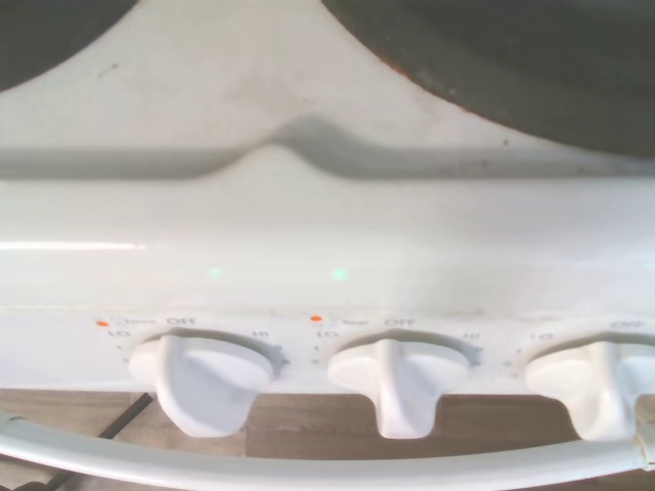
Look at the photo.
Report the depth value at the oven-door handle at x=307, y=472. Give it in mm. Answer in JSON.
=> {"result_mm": 307}
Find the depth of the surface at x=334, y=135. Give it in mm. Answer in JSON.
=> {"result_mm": 176}
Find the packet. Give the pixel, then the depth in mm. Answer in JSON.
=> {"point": null, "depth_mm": null}
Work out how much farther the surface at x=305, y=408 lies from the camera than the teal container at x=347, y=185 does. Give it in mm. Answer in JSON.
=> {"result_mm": null}
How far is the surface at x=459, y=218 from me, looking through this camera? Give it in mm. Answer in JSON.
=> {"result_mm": 161}
